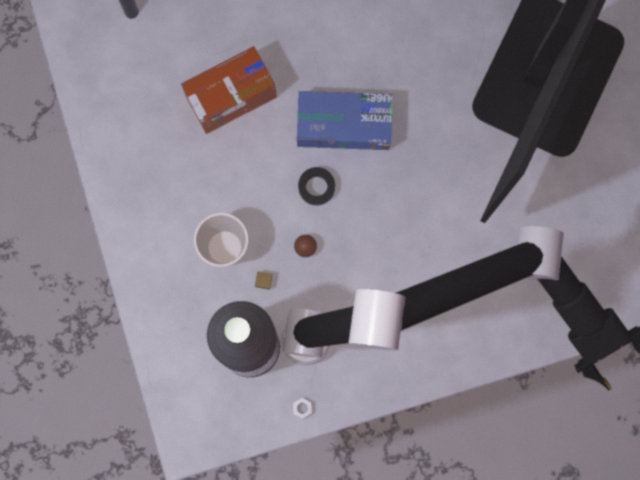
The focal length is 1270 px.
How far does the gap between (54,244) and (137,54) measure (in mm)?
861

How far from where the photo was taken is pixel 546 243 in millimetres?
1552

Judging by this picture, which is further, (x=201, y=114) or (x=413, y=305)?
(x=201, y=114)

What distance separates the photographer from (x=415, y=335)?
6.098 feet

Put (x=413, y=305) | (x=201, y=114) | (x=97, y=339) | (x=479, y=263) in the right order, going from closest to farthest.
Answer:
1. (x=413, y=305)
2. (x=479, y=263)
3. (x=201, y=114)
4. (x=97, y=339)

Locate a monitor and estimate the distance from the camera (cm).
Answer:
[525,81], 190.7 cm

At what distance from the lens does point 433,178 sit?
1.894 metres

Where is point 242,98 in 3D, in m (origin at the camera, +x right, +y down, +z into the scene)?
(-0.112, -0.205, 1.838)

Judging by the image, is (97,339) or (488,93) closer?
(488,93)

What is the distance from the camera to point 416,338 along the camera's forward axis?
1.858 m

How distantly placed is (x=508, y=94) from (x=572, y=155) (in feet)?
0.434

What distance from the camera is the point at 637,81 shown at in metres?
1.918

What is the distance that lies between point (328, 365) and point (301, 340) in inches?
7.82

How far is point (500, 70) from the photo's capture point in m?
1.910

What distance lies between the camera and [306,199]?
1.870m

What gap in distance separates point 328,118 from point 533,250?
1.451 ft

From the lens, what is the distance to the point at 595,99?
6.244 ft

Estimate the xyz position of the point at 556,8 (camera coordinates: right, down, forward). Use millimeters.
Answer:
(358, -351, 1924)
